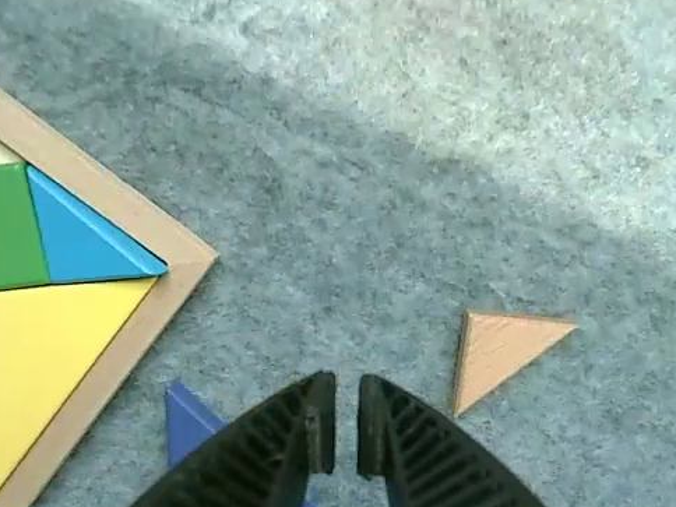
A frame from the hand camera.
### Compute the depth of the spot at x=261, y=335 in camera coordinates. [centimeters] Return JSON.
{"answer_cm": 20.1}

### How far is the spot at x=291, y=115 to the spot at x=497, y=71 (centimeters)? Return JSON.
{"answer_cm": 6.2}

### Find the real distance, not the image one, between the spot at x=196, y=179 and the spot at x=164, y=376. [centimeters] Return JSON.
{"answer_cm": 6.4}

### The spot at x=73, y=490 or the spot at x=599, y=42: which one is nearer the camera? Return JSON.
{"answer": "spot at x=599, y=42"}

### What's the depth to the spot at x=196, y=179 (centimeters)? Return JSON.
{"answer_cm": 19.3}

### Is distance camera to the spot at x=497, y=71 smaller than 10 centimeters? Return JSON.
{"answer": false}

